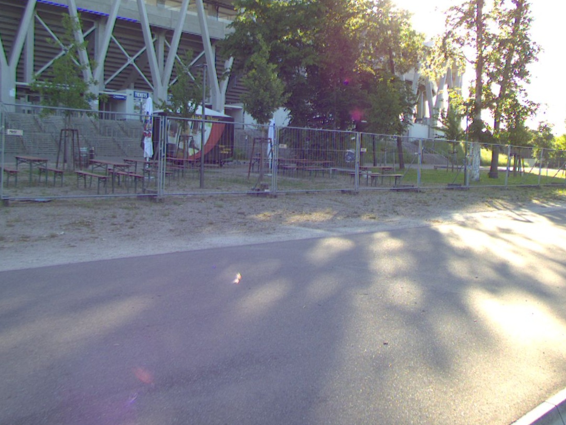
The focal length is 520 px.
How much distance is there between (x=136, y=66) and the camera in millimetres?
64375

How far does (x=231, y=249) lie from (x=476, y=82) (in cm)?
2646

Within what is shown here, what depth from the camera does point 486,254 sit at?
25.3 ft

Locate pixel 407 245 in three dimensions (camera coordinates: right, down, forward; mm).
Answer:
(1932, 481, 8184)

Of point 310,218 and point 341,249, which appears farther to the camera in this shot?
point 310,218

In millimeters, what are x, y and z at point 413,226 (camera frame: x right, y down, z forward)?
(2578, 259, 10338)

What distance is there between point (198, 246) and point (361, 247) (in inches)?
92.3

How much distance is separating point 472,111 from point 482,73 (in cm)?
211

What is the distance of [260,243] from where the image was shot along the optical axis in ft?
25.5

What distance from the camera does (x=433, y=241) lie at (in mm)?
8591

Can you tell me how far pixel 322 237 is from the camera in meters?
8.52

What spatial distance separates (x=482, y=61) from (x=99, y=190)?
24.0 meters

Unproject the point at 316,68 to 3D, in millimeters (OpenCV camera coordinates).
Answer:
(2355, -9658, 35612)

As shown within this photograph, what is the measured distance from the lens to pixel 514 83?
29.8 m

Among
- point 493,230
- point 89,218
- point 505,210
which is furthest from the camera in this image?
point 505,210

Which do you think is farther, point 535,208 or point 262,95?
point 262,95

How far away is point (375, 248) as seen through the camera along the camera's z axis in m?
7.72

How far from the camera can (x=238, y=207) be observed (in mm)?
11679

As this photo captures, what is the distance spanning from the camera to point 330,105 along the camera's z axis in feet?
104

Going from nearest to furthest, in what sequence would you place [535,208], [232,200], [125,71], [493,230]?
[493,230]
[232,200]
[535,208]
[125,71]

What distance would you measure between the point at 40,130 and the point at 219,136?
2215 centimetres

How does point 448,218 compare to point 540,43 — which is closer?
point 448,218

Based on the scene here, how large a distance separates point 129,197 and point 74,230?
13.1ft
